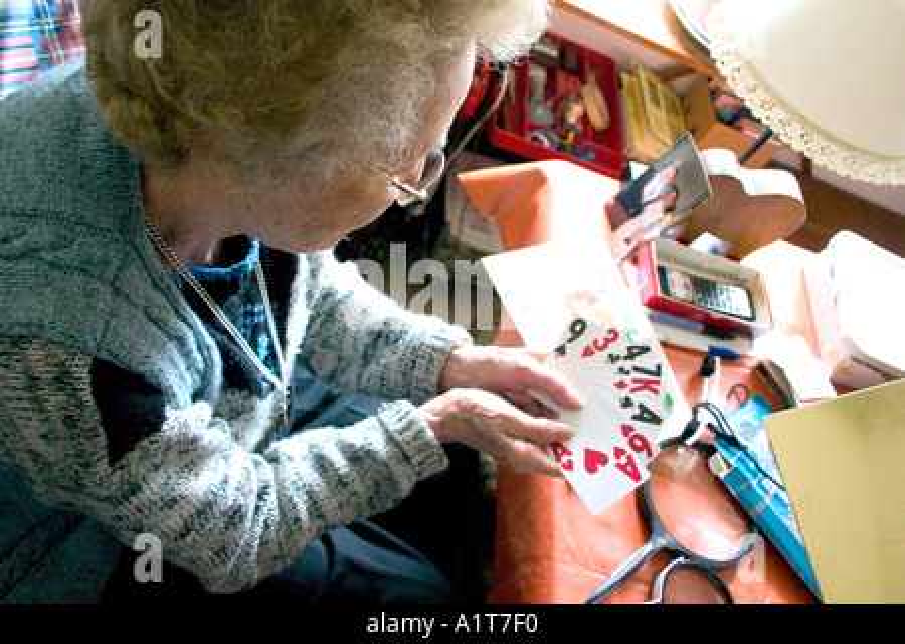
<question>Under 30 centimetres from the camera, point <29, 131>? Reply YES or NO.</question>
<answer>NO.</answer>
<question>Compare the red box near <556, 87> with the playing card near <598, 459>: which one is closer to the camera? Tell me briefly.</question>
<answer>Looks like the playing card.</answer>
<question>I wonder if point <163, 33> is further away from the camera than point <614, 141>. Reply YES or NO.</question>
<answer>NO.</answer>
